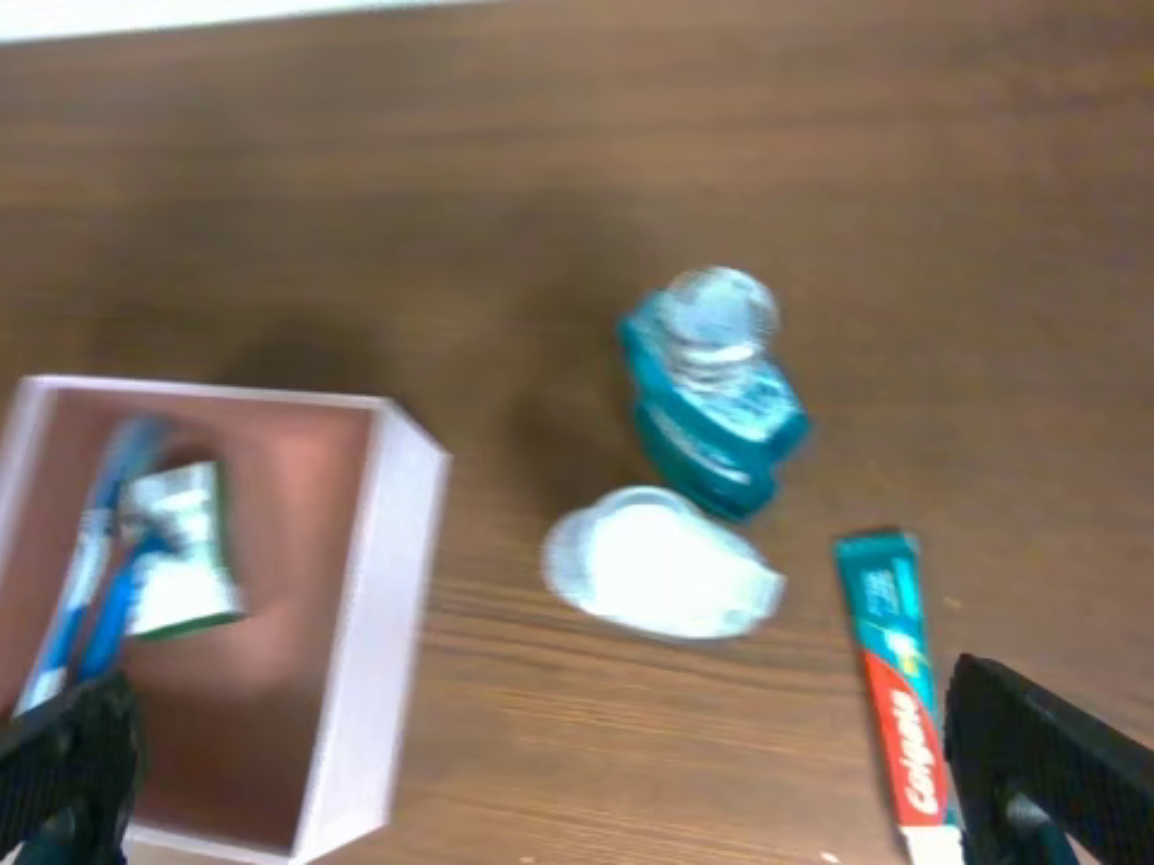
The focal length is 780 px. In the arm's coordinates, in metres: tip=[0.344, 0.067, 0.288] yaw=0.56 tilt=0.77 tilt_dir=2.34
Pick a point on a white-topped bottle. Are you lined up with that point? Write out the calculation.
White-topped bottle: at (659, 570)
Going straight down, the gripper lands at: (636, 699)
Offset right in the image ≈ 0.017 m
Offset up in the image ≈ 0.037 m
Image right, in the arm's axes = (cos(yaw), sin(yaw)) = (cos(0.56), sin(0.56)) = (0.847, 0.531)
Image up, in the arm's axes = (-sin(yaw), cos(yaw)) = (-0.531, 0.847)
Move = offset right × image right + offset up × image up = 0.017 × (0.847, 0.531) + 0.037 × (-0.531, 0.847) = (-0.005, 0.040) m
New position = tip + move = (0.344, 0.067) + (-0.005, 0.040) = (0.339, 0.107) m
Distance to move = √((-0.005)² + 0.040²) = 0.040 m
Lined up (within 0.02 m)? 0.040 ≥ 0.02, so no
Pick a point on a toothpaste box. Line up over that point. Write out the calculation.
Toothpaste box: at (895, 705)
Going straight down, the gripper lands at: (636, 699)
Offset right in the image ≈ 0.112 m
Offset up in the image ≈ -0.003 m
Image right, in the arm's axes = (cos(yaw), sin(yaw)) = (cos(0.56), sin(0.56)) = (0.847, 0.531)
Image up, in the arm's axes = (-sin(yaw), cos(yaw)) = (-0.531, 0.847)
Move = offset right × image right + offset up × image up = 0.112 × (0.847, 0.531) + (-0.003) × (-0.531, 0.847) = (0.096, 0.057) m
New position = tip + move = (0.344, 0.067) + (0.096, 0.057) = (0.440, 0.124) m
Distance to move = √(0.096² + 0.057²) = 0.112 m
Lined up to begin with (within 0.02 m)? 0.112 ≥ 0.02, so no
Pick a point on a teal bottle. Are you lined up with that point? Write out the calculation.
Teal bottle: at (715, 395)
Going straight down, the gripper lands at: (636, 699)
Offset right in the image ≈ 0.037 m
Offset up in the image ≈ 0.097 m
Image right, in the arm's axes = (cos(yaw), sin(yaw)) = (cos(0.56), sin(0.56)) = (0.847, 0.531)
Image up, in the arm's axes = (-sin(yaw), cos(yaw)) = (-0.531, 0.847)
Move = offset right × image right + offset up × image up = 0.037 × (0.847, 0.531) + 0.097 × (-0.531, 0.847) = (-0.020, 0.102) m
New position = tip + move = (0.344, 0.067) + (-0.020, 0.102) = (0.324, 0.169) m
Distance to move = √((-0.020)² + 0.102²) = 0.104 m
Lined up (within 0.02 m)? 0.104 ≥ 0.02, so no
